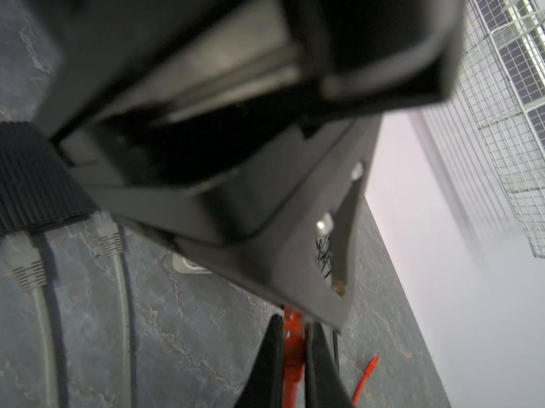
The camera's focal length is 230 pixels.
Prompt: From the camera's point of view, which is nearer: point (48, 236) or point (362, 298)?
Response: point (48, 236)

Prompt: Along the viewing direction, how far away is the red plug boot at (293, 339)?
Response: 3.4 inches

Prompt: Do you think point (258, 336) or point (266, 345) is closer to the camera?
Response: point (266, 345)

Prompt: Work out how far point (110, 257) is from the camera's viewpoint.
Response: 7.7 inches

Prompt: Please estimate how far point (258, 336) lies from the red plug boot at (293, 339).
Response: 7.8 inches

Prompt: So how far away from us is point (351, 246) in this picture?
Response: 3.3 inches

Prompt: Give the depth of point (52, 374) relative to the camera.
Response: 6.3 inches

